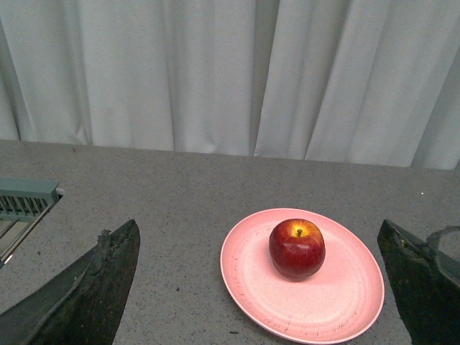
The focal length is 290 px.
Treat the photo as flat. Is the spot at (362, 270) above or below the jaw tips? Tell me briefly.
In the photo, the spot at (362, 270) is below the jaw tips.
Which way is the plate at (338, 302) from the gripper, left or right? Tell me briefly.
Right, that's it.
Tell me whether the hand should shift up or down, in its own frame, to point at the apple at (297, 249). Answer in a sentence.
The gripper should go down.
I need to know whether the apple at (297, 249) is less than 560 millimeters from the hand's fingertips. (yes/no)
Yes
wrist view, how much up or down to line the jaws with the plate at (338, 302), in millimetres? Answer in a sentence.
The plate at (338, 302) is 269 millimeters down.
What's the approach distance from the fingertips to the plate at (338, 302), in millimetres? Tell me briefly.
167 millimeters in the pointing direction.
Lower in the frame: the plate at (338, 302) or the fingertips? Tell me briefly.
In the frame, the plate at (338, 302) appears lower than the fingertips.
